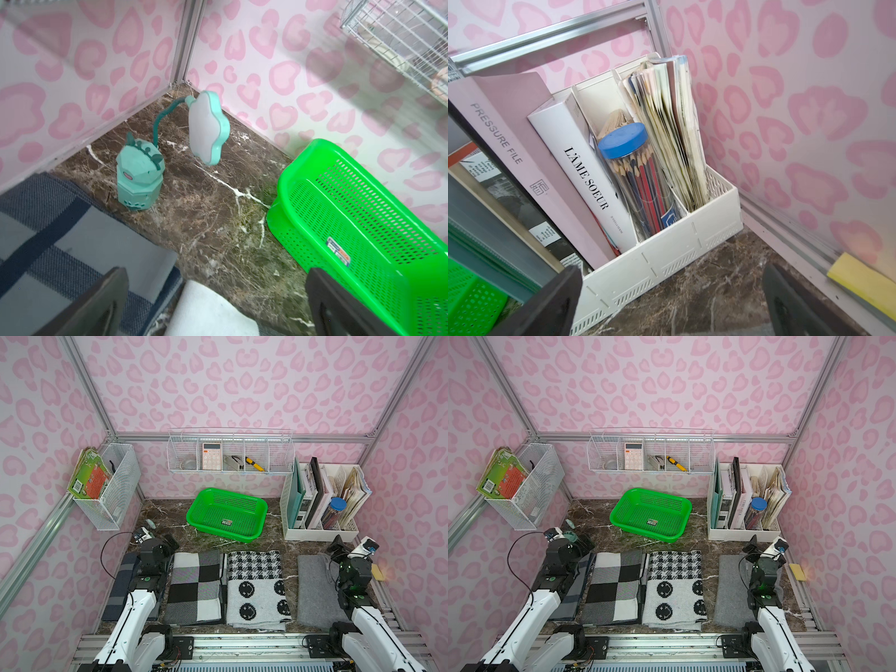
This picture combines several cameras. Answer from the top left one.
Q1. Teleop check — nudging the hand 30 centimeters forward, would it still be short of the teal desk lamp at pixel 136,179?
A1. No.

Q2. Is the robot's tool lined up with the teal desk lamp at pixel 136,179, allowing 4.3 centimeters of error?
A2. No.

